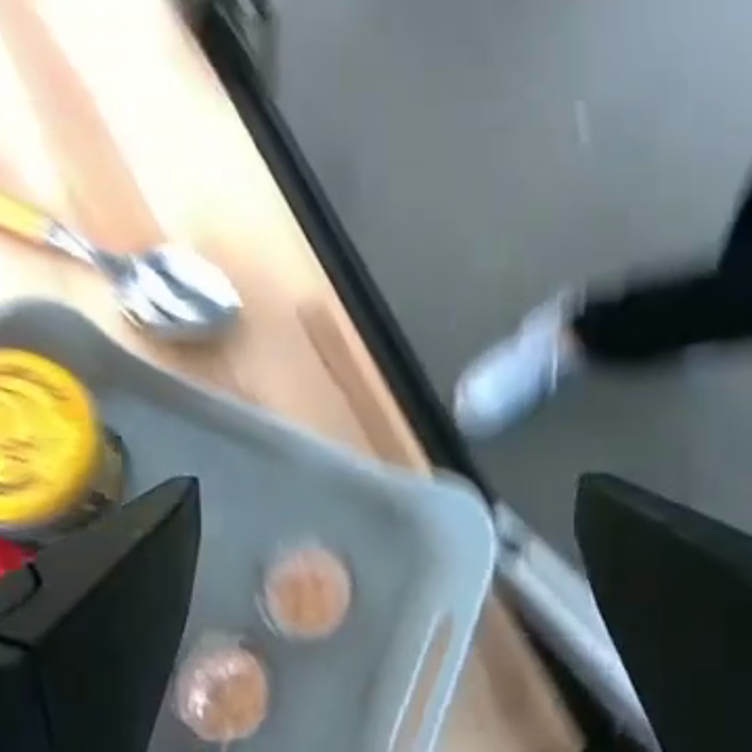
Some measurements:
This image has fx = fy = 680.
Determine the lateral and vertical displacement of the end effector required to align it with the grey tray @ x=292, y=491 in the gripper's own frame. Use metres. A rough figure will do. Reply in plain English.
The sideways and vertical offset from the gripper's axis to the grey tray @ x=292, y=491 is 0.03 meters to the left and 0.09 meters down.
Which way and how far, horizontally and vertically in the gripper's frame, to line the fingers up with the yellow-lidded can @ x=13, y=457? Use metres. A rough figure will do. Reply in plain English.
You'd move 0.10 meters to the left and 0.03 meters down.
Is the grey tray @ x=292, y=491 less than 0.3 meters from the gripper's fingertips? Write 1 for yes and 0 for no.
1
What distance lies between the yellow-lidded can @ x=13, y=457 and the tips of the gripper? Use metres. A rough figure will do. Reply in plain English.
Distance is 0.12 meters.
